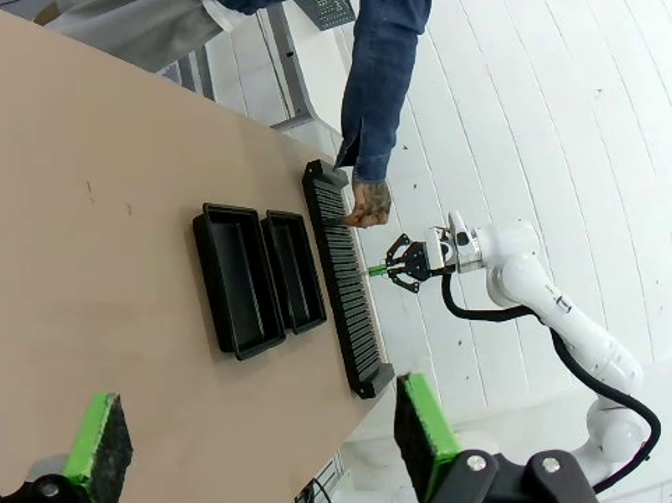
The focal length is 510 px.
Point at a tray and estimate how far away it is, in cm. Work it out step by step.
Position in the image: (240, 319)
Opposite edges: (222, 206), (255, 353)
Apparent span = √((255 − 222)² + (353 − 206)²) = 151 px
Actual span ≈ 18.7 cm
Depth = focal length × actual span ÷ apparent span = 510 × 18.7 ÷ 151 = 63.2 cm
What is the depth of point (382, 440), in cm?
206.9
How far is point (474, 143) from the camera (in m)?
1.95
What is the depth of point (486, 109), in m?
1.93
